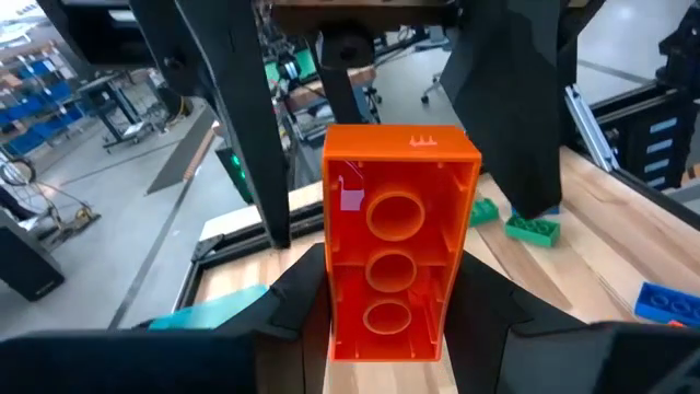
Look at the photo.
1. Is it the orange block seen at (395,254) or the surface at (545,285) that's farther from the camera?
The surface at (545,285).
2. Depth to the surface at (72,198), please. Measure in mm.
3868 mm.
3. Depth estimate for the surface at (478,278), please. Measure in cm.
8.1 cm.
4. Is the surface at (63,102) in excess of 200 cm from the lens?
Yes.
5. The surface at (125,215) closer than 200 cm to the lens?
No.
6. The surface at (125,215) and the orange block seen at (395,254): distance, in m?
3.775 m.
